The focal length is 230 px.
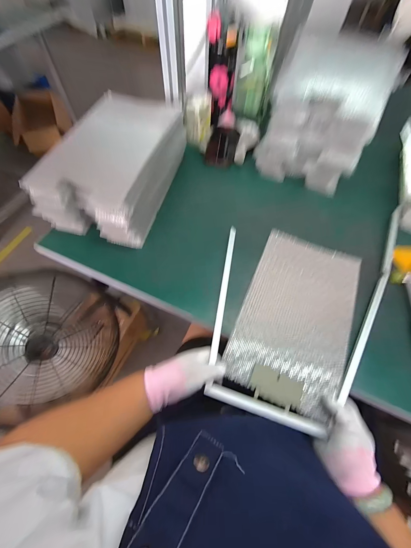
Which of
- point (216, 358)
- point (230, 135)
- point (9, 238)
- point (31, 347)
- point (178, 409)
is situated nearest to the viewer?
point (216, 358)

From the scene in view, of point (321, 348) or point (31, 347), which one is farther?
point (31, 347)

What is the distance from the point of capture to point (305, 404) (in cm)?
38.2

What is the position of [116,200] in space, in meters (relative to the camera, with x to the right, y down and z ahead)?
(-0.165, -0.136, 0.431)

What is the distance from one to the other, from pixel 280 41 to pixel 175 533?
960 millimetres

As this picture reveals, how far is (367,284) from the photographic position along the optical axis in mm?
474

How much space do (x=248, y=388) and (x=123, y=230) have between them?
37.4cm

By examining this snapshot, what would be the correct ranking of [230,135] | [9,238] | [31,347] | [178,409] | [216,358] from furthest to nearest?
[9,238] → [230,135] → [31,347] → [178,409] → [216,358]

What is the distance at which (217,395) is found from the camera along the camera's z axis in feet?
1.26

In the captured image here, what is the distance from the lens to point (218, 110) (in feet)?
2.27

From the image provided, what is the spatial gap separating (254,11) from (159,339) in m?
1.20

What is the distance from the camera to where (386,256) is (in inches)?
19.97

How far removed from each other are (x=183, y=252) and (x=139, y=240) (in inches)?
4.32

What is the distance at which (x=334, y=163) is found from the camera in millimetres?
545

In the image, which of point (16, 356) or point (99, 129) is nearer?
point (99, 129)

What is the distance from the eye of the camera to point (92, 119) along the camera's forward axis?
22.30 inches

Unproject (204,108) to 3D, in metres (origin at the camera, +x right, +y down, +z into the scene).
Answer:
(-0.004, -0.444, 0.625)

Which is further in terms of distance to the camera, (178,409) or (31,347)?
(31,347)

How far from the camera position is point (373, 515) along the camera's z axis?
0.943 feet

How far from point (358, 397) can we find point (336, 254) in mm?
280

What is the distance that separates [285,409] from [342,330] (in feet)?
0.59

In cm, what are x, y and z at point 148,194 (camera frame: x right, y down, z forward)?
(-12.5, -17.4, 50.9)

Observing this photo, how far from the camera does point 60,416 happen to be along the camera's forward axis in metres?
0.29
